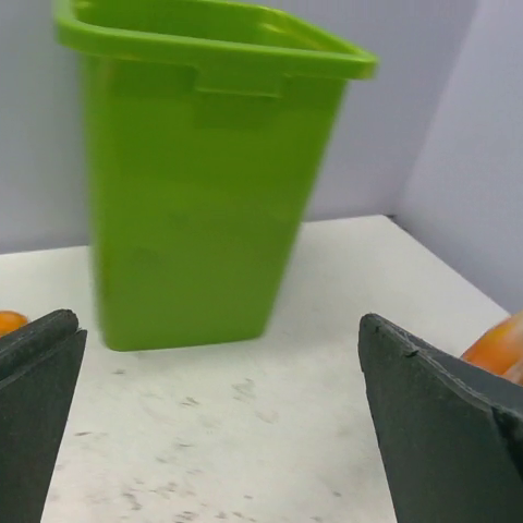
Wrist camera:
For the next grasp on the bin located at [215, 76], shift left or shift right? -> Left
Does the TCP fall short of the bin located at [215, 76] after 12 centimeters along its heading? -> Yes
